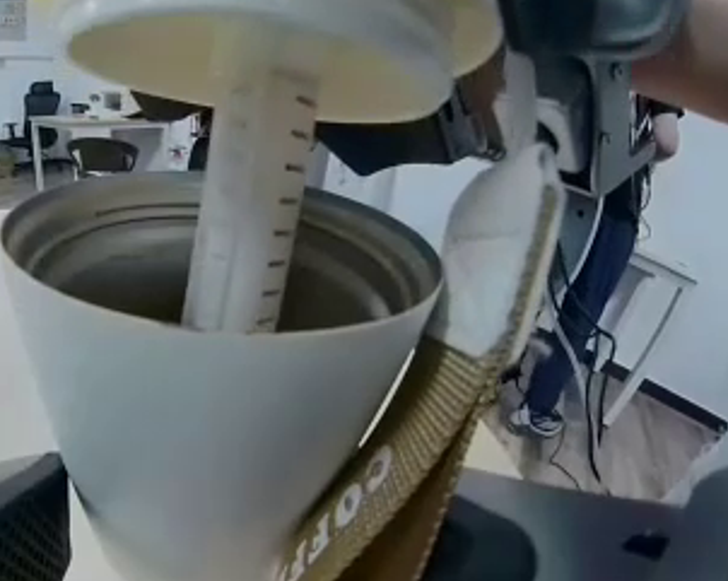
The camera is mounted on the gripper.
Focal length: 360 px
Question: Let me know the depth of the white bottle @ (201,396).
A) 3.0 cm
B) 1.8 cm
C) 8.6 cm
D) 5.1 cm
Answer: D)

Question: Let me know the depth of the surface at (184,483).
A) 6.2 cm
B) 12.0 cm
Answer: A)

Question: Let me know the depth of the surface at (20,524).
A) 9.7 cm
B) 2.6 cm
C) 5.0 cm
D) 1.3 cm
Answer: C)

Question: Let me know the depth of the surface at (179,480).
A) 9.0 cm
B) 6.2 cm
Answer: B)

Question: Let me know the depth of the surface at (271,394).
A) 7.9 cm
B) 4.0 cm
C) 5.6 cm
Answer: C)

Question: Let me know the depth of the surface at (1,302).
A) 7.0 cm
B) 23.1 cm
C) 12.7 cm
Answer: B)

